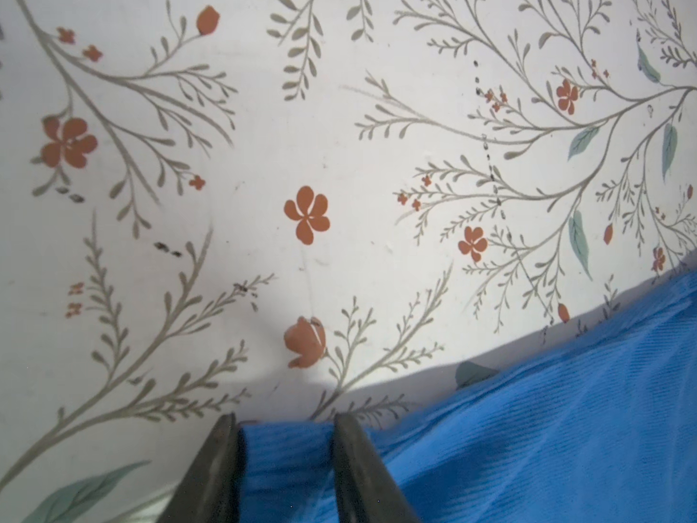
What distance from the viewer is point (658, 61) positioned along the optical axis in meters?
0.203

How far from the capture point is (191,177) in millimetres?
88

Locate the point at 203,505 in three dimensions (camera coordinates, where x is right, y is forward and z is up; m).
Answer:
(-0.028, 0.058, -0.043)

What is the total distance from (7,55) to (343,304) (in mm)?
114

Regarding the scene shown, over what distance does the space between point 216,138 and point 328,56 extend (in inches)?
1.91

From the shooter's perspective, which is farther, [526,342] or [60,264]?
[526,342]

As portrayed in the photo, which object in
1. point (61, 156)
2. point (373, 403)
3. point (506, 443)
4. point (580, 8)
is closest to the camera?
point (61, 156)

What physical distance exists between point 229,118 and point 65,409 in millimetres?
88

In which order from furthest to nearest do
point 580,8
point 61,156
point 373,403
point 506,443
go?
point 580,8 → point 506,443 → point 373,403 → point 61,156

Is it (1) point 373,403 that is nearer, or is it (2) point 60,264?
(2) point 60,264

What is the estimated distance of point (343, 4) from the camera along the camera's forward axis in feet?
0.364

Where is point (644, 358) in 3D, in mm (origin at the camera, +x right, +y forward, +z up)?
(143, 189, -44)

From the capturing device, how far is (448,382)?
5.31 inches

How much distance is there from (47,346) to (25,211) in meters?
0.033

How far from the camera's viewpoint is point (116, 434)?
0.080m

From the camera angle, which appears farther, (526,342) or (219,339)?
(526,342)

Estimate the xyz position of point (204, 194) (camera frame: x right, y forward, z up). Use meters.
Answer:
(-0.043, 0.090, 0.019)

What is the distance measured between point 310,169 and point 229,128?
2.8cm

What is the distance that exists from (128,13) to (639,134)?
24.1 cm

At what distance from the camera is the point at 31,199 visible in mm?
69

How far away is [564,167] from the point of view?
0.168 meters

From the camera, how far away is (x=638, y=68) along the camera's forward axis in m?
0.195

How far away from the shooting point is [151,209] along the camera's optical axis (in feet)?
0.272
